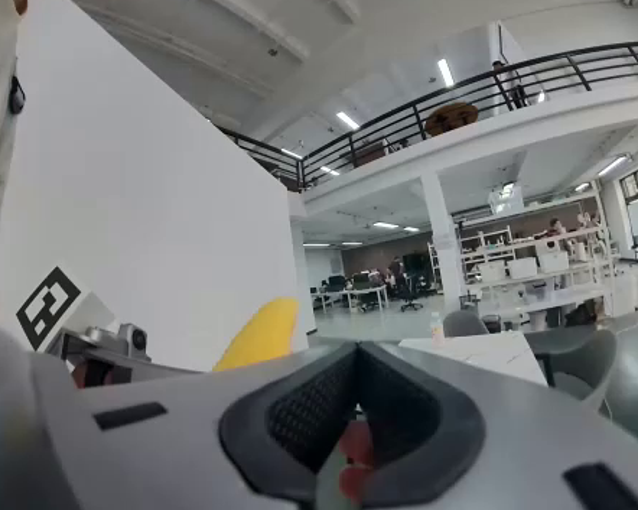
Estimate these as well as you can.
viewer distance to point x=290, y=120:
186 inches
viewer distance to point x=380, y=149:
129 inches
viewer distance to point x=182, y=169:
46 inches
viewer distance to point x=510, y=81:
69 inches
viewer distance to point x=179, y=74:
155 inches
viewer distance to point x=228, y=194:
57 inches
